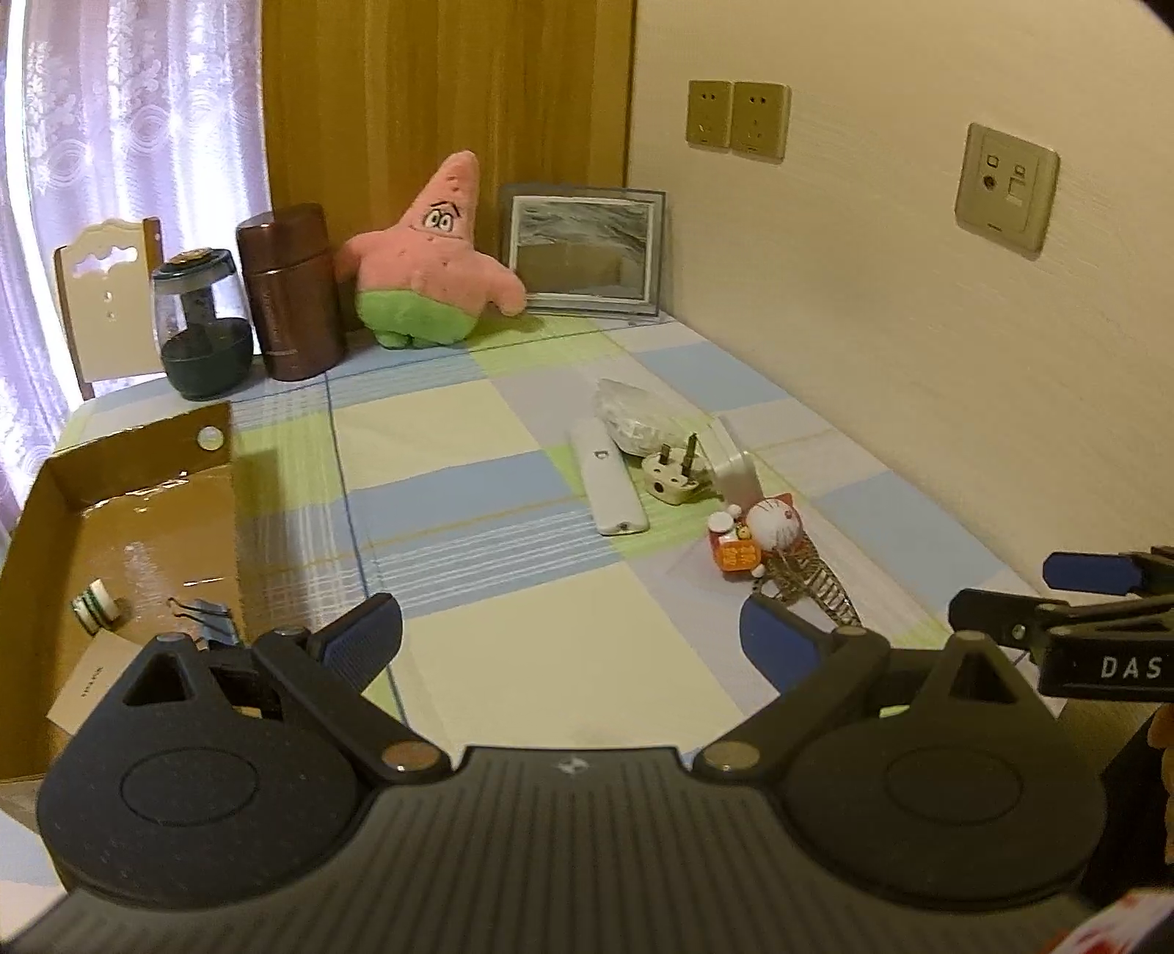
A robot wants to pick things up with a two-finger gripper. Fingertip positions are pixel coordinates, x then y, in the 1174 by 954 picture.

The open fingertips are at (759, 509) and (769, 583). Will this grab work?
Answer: No

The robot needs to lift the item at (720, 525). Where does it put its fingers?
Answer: [[700, 526], [733, 597]]

